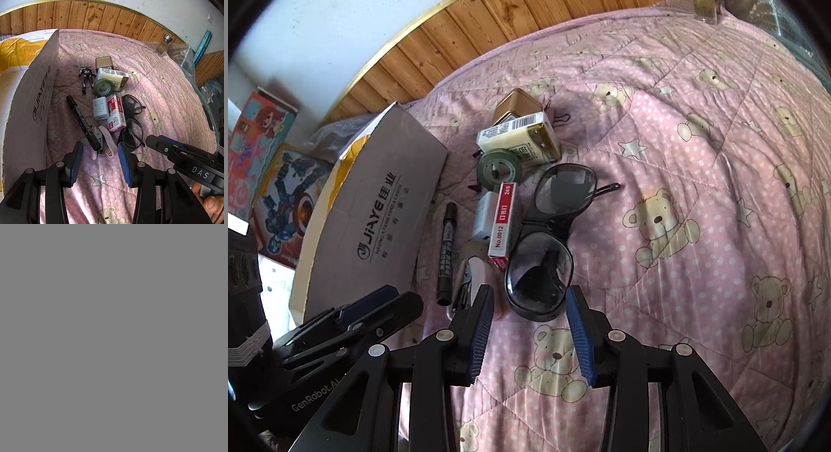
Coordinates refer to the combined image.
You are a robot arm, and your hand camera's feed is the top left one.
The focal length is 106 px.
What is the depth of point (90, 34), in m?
0.467
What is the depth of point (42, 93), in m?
0.142
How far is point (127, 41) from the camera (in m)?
0.536
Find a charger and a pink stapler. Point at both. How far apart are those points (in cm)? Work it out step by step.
Charger: at (100, 108), depth ≈ 21.2 cm
Pink stapler: at (103, 143), depth ≈ 19.8 cm
Offset in the image plane ≈ 6.7 cm
Depth offset = 21.2 - 19.8 = 1.4 cm
Total distance = √(offset in the image plane² + depth offset²) = √(6.7² + 1.4²) = 6.8 cm
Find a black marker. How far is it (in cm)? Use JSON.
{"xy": [83, 123], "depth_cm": 18.3}
